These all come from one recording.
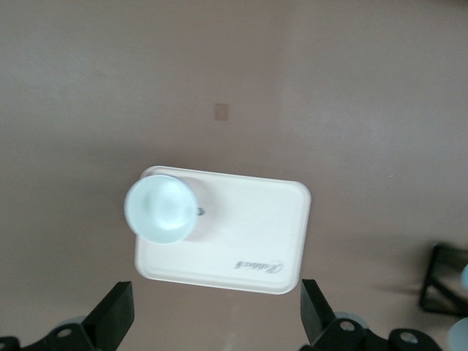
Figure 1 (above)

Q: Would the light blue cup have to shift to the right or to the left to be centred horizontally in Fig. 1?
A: right
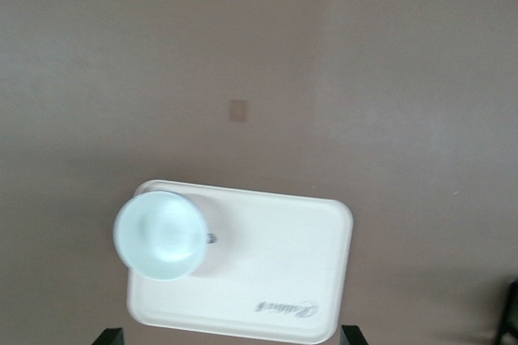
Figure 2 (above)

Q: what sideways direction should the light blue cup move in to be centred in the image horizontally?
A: right
